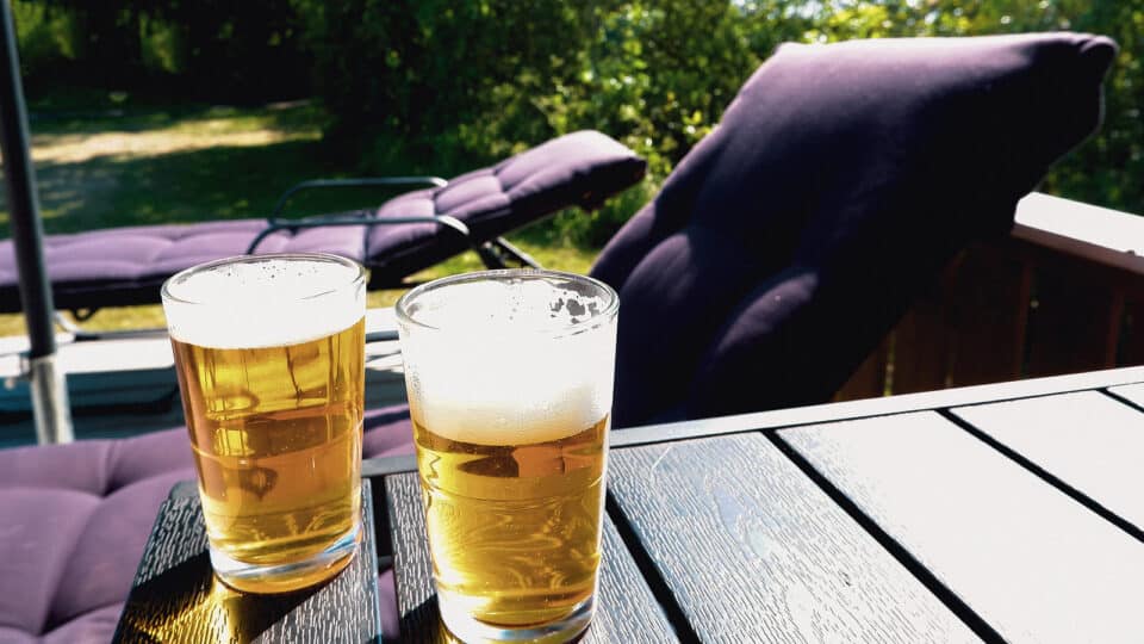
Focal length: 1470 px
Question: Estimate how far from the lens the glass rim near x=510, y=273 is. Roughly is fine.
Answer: ~596 millimetres

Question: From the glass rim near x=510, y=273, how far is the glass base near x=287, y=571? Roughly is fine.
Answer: ~152 millimetres

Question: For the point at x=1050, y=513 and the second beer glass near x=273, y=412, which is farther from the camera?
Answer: The point at x=1050, y=513

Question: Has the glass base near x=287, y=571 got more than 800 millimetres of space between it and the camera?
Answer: No

